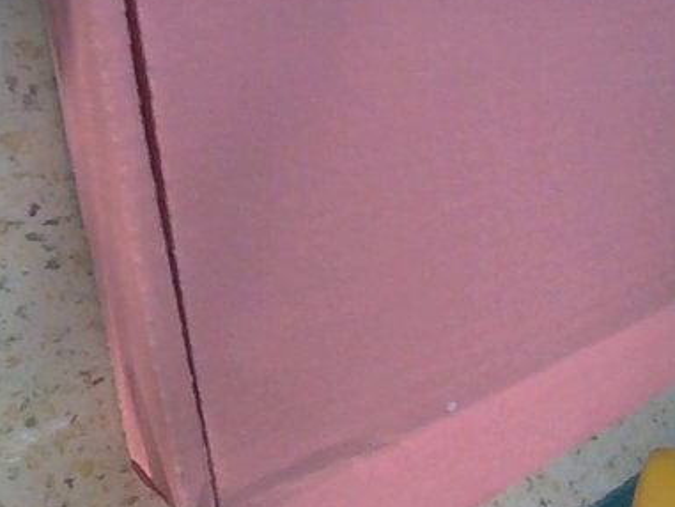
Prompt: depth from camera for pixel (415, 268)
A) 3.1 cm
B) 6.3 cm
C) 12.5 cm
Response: C)

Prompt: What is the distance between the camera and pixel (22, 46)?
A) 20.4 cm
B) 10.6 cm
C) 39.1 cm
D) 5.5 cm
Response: B)

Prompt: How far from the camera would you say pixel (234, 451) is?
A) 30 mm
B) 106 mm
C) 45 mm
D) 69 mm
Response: B)

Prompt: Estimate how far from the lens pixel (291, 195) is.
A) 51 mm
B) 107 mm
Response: B)

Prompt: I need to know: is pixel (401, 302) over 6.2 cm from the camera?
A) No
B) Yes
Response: B)

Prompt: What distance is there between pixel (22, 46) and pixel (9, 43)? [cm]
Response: 0.2 cm

